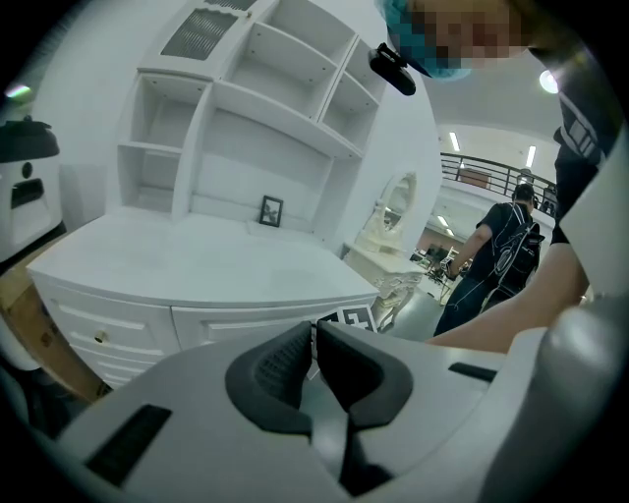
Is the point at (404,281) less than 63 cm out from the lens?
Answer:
no
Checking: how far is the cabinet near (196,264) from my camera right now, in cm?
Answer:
The depth is 30.2 cm.
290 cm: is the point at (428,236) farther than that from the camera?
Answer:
yes
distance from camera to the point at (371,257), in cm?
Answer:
About 106.4 cm from the camera.
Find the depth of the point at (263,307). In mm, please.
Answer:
It's about 297 mm away.
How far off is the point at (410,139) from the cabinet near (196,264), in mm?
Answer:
I get 1854 mm.
